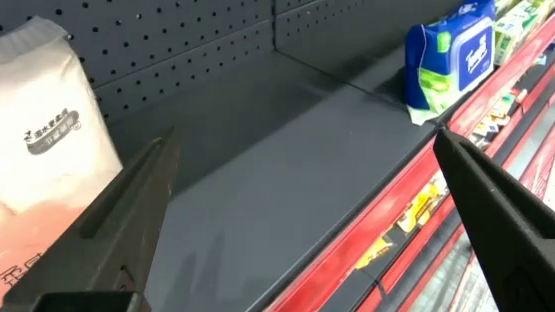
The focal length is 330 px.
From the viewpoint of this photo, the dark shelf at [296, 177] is 36.2 centimetres away.
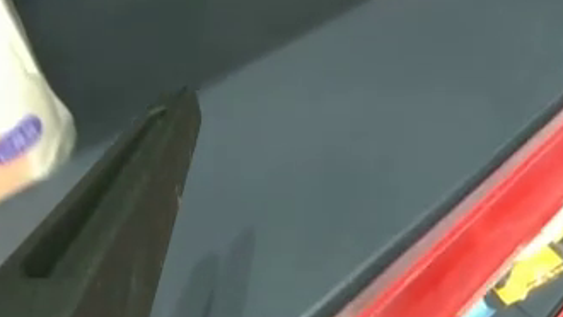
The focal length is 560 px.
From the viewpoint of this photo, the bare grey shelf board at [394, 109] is 28.6 centimetres away.
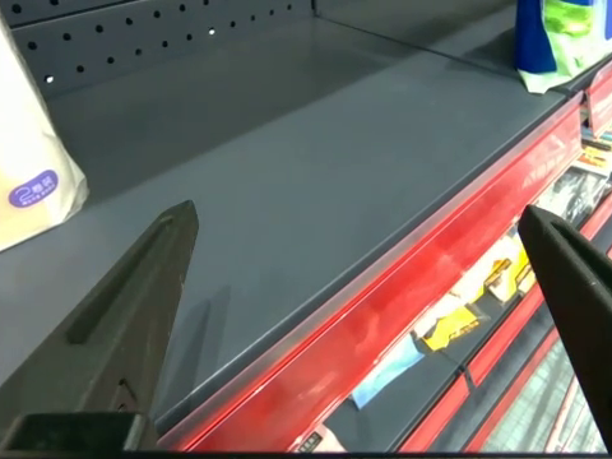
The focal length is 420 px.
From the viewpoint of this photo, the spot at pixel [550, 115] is 30.8 centimetres away.
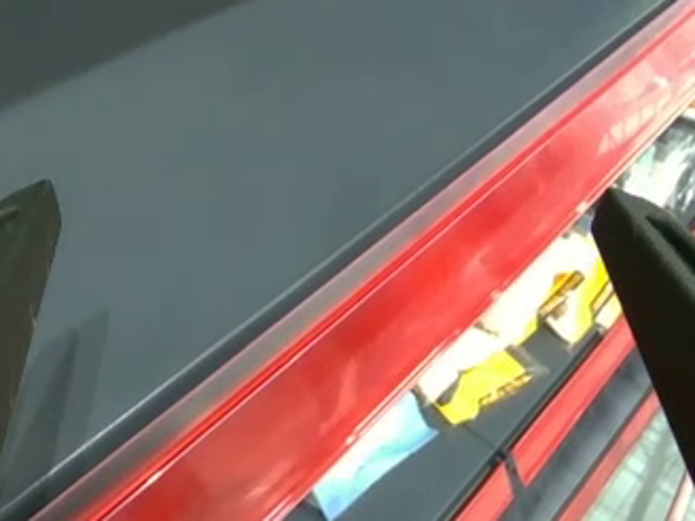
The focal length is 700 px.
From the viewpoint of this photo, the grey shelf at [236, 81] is 26.8 centimetres away.
